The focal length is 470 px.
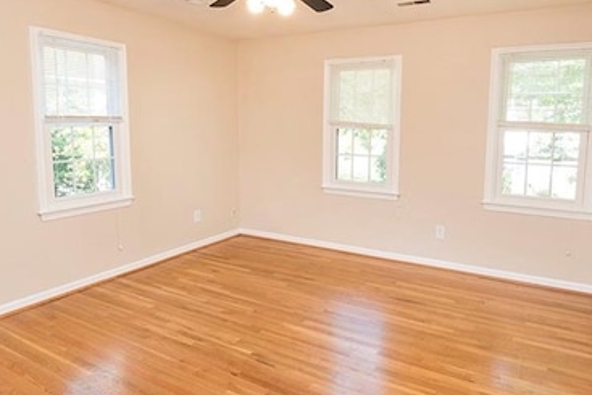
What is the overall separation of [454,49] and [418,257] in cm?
200

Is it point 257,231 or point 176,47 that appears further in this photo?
point 257,231

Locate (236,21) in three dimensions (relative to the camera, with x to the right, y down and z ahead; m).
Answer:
(-0.59, -1.70, 4.56)

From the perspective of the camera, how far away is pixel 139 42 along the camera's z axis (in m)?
4.28

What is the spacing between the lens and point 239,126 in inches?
224

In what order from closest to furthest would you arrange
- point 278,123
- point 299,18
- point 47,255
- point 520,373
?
point 520,373 < point 47,255 < point 299,18 < point 278,123

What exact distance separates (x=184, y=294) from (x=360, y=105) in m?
2.62

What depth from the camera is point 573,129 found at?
13.0 feet

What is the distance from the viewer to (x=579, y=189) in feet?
13.2

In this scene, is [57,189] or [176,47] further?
[176,47]

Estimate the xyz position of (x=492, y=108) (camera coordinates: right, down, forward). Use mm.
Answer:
(1740, -785, 4235)

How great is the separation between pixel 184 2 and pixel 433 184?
9.14ft

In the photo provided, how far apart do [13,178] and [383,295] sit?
9.77 ft

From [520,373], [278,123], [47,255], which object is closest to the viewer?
[520,373]

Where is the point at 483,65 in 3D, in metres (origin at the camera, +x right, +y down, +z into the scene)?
(1.65, -1.17, 4.23)

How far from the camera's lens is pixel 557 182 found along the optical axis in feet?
13.5

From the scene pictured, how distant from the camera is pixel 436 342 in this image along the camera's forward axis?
3036 millimetres

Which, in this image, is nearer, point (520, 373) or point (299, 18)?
point (520, 373)

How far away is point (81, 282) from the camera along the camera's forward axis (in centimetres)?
394

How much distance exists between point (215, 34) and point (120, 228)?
238cm

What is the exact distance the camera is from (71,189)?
389 cm

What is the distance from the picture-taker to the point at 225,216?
5649 millimetres

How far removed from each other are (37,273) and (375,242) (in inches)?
125
